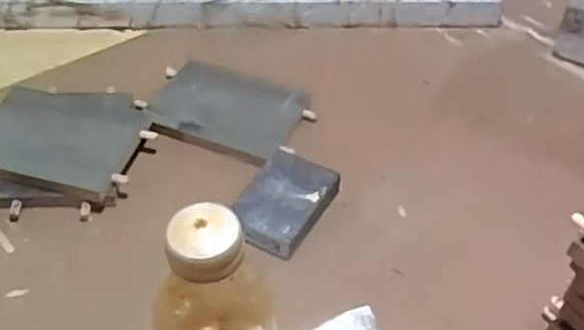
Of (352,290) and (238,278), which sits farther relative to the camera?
(352,290)

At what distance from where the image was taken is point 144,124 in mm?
668

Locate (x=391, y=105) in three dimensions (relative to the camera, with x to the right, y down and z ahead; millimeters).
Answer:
(113, -68, 743)

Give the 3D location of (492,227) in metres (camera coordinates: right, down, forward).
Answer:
(0.190, 0.060, 0.624)

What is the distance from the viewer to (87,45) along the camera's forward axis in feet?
2.69

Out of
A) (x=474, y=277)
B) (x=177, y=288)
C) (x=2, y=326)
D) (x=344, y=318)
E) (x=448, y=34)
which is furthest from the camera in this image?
(x=448, y=34)

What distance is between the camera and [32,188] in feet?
1.98

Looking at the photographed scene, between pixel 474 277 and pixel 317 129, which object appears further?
pixel 317 129

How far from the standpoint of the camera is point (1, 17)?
815 millimetres

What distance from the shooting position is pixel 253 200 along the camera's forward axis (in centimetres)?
59.1

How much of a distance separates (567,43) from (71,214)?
621 mm

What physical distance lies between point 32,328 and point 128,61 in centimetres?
36.2

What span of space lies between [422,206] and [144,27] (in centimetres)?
43.1

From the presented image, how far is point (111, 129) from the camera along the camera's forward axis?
653mm

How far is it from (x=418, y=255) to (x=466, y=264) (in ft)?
0.14

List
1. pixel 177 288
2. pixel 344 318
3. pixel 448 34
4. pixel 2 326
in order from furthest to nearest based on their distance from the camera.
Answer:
1. pixel 448 34
2. pixel 2 326
3. pixel 344 318
4. pixel 177 288

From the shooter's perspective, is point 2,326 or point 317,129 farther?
point 317,129

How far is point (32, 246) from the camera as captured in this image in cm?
58.2

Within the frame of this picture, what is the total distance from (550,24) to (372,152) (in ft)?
1.23

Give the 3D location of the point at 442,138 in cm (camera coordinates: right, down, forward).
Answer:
(16.3, -2.9, 70.8)

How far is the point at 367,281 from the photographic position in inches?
22.73

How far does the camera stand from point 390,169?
26.33 inches

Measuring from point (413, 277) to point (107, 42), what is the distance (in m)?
0.49
